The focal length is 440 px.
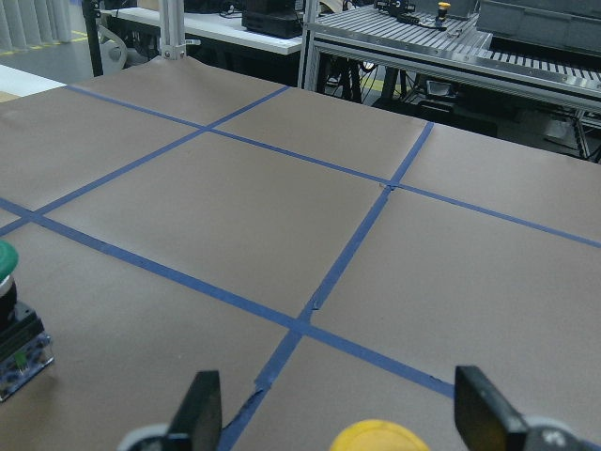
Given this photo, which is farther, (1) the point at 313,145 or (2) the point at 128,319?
(1) the point at 313,145

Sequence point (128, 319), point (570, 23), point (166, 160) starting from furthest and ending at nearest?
point (570, 23) → point (166, 160) → point (128, 319)

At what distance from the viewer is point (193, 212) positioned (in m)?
0.387

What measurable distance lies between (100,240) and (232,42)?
3.906 ft

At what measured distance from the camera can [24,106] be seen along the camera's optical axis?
54.1cm

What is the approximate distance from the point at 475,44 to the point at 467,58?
187 mm

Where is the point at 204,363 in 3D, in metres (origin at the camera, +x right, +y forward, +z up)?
(-0.058, 0.258, -0.081)

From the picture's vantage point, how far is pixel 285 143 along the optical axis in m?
0.533

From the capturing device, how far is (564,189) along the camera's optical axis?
51.3cm

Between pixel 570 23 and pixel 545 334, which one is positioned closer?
pixel 545 334

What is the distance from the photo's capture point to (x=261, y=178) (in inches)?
17.80

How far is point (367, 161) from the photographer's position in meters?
0.518

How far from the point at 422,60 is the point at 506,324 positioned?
101.8 cm

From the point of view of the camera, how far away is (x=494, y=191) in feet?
1.600

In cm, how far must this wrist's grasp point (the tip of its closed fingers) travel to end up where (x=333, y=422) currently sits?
9.0

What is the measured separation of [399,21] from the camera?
147.5 centimetres

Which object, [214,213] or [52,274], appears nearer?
[52,274]

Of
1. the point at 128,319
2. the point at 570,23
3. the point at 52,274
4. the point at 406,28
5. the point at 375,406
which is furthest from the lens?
the point at 406,28

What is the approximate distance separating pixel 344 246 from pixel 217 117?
0.302 meters

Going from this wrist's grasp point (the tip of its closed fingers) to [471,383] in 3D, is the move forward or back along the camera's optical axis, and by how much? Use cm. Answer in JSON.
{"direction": "back", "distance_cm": 2.7}

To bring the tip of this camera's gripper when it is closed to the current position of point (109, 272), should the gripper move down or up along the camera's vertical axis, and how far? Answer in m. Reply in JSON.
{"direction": "up", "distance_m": 0.024}

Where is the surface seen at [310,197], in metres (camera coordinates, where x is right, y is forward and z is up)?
(0.008, 0.432, 0.027)

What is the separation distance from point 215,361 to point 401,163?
1.140 ft

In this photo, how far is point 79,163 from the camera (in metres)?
0.437

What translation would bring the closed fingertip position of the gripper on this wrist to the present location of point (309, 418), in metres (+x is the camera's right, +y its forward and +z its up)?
(-0.008, 0.076, -0.047)

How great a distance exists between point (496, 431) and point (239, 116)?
53.4 centimetres

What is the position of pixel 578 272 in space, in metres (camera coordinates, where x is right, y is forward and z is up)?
(0.239, 0.376, -0.041)
